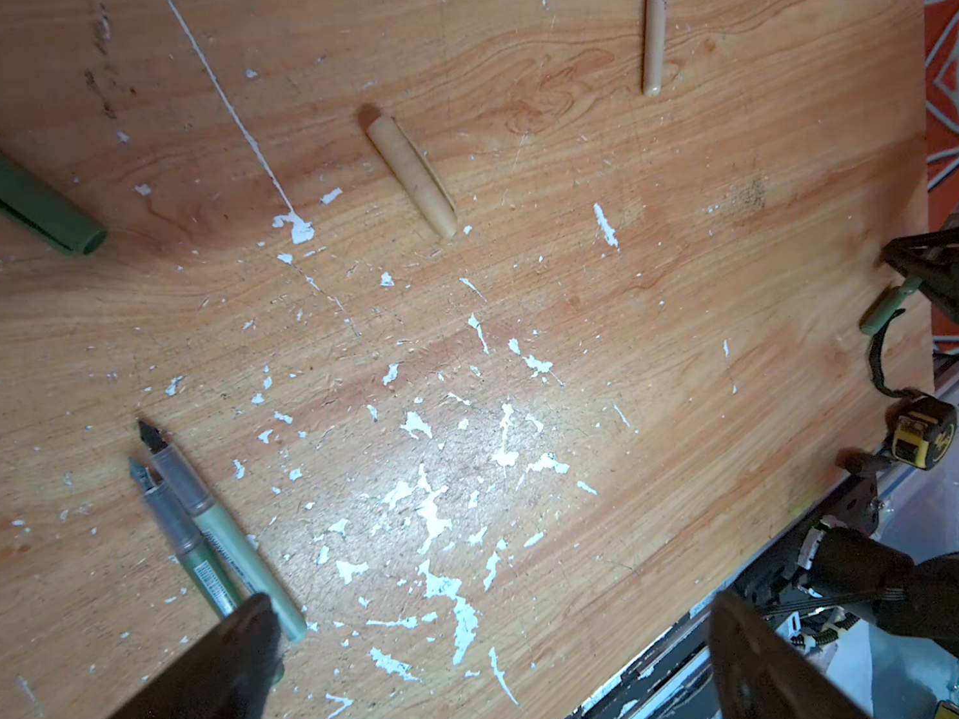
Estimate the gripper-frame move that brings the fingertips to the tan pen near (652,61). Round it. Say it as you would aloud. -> right ten centimetres, up twelve centimetres and forward twenty-five centimetres
